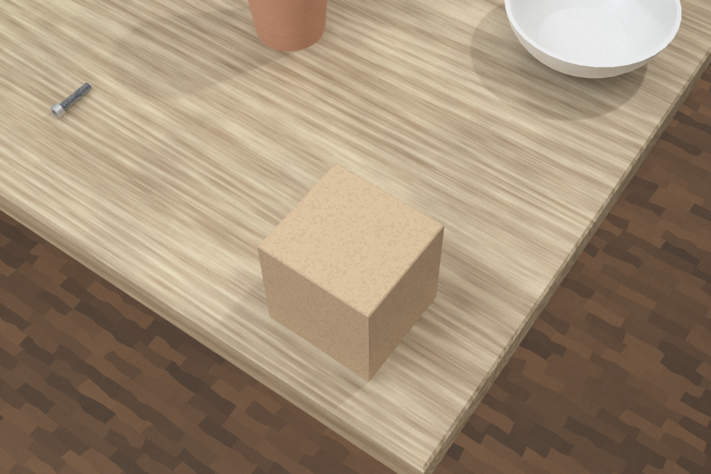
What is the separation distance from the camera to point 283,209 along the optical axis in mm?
612

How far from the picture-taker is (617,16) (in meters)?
0.695

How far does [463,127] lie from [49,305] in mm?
923

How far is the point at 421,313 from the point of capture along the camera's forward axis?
22.30 inches

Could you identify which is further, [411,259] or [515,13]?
[515,13]

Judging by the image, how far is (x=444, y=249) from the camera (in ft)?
1.949

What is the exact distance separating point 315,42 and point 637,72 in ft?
0.743

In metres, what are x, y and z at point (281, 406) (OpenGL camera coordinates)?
(-0.099, -0.228, -1.305)

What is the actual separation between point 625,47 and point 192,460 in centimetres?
82.7

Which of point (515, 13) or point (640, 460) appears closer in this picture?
point (515, 13)

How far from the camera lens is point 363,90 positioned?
0.666m

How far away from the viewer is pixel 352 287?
0.491 m

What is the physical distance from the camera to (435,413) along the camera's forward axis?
53.5 centimetres

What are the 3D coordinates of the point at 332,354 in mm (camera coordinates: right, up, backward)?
(-13, -67, -549)

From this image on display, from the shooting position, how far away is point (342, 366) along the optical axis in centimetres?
55.1

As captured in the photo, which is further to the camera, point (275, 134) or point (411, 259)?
point (275, 134)

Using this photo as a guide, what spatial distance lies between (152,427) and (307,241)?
2.817ft

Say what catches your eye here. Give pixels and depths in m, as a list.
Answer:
- bowl (594, 32): 0.689 m
